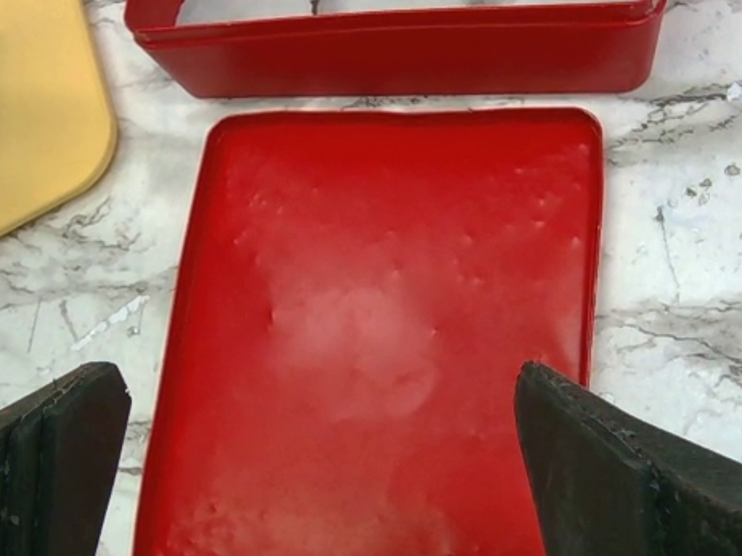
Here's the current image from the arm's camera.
To back away from the yellow tray at (8, 119), should the gripper move toward the left or right side of the image?
Answer:
right
Someone sharing the camera's viewpoint is told to glance toward the yellow tray at (8, 119). With 12 o'clock straight ahead, should they glance nearer 9 o'clock or 3 o'clock?
Answer:
9 o'clock
